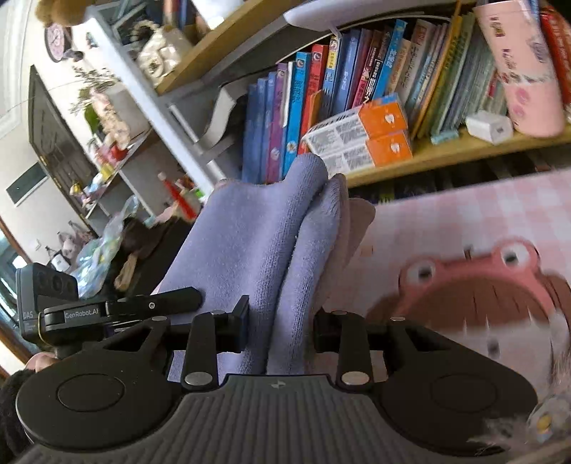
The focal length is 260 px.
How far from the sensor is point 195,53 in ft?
1.075

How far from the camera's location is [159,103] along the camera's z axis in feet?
1.354

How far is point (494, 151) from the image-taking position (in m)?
0.230

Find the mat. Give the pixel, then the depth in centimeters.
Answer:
[464, 221], 23.2 centimeters

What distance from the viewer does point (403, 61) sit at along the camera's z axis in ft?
0.897

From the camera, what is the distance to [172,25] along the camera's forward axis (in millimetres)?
334

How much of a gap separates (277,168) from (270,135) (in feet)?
0.221

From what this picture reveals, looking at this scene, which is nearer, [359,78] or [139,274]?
[359,78]

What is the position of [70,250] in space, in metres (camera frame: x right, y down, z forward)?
(-1.934, 0.116, 1.969)

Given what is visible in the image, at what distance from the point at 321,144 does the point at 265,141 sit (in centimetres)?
14.9

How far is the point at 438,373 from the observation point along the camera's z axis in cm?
5.1

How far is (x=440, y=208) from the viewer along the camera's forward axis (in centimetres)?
26.9

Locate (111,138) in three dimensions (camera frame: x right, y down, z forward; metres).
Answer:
(-0.475, -0.288, 0.628)

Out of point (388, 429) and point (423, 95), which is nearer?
point (388, 429)

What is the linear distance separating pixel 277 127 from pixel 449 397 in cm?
46.6

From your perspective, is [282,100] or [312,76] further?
[282,100]

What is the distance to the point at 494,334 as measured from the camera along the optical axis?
0.439 ft

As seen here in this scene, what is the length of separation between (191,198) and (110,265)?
0.298m
